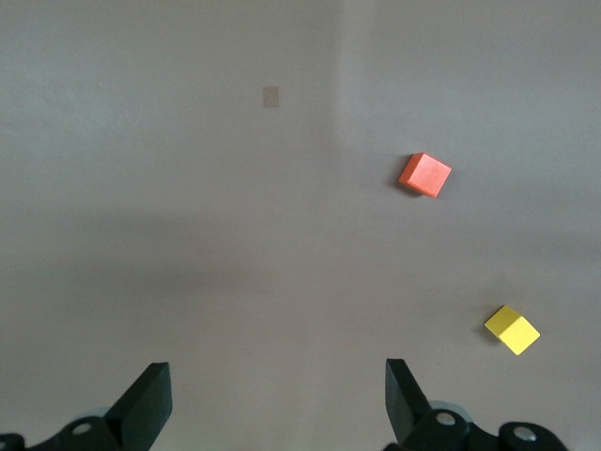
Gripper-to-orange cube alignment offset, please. right: 18.4 cm and up: 11.0 cm
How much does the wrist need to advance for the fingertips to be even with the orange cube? about 37.0 cm
